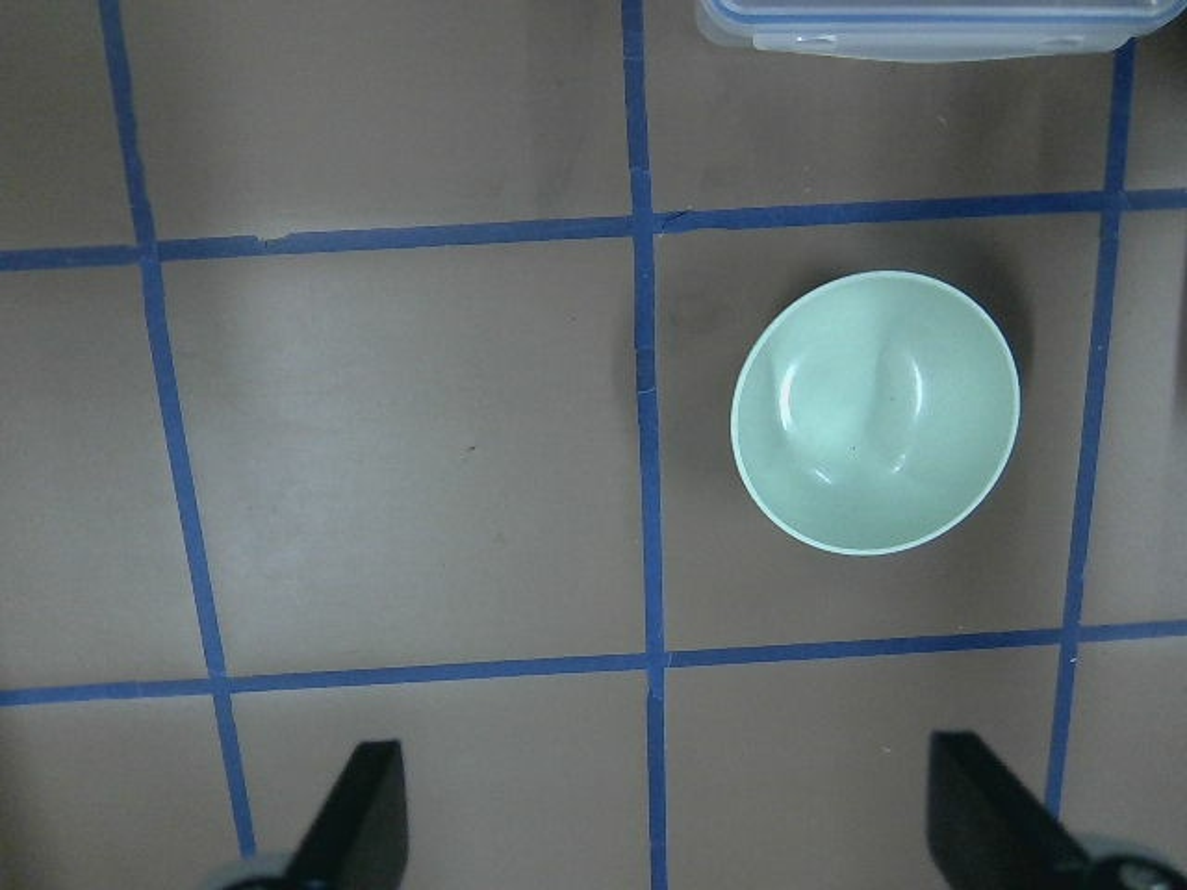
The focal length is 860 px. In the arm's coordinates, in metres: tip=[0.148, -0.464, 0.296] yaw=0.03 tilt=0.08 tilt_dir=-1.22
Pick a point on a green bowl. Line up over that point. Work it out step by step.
Green bowl: pixel (876, 412)
Where the gripper would land: (607, 451)
Error right in the picture ≈ 0.141 m
Error up in the picture ≈ 0.018 m
Picture right, in the arm's axes = (cos(yaw), sin(yaw)) = (cos(0.03), sin(0.03)) = (1.000, 0.030)
Picture up, in the arm's axes = (-sin(yaw), cos(yaw)) = (-0.030, 1.000)
Move = error right · picture right + error up · picture up = 0.141 · (1.000, 0.030) + 0.018 · (-0.030, 1.000) = (0.140, 0.022) m
Goal = tip + move = (0.148, -0.464) + (0.140, 0.022) = (0.288, -0.442) m
Length of the move = √(0.140² + 0.022²) = 0.142 m
Lined up before the move (within 0.02 m)? 0.142 ≥ 0.02, so no
